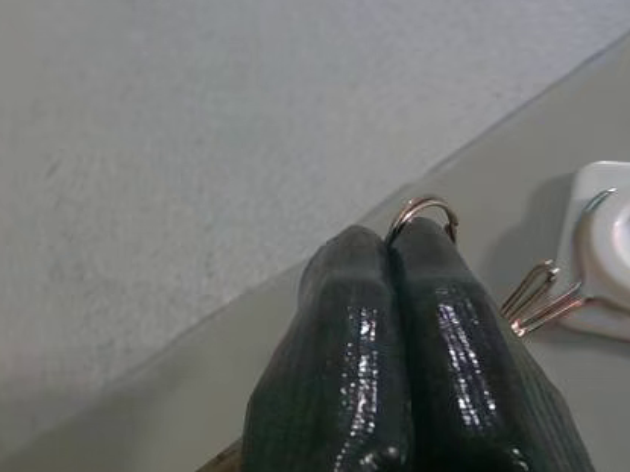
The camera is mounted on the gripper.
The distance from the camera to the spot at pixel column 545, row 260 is one hundred thirty-three millimetres.
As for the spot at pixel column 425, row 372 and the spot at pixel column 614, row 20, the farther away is the spot at pixel column 614, row 20.
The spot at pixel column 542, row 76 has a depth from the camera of one hundred fifty-nine millimetres.
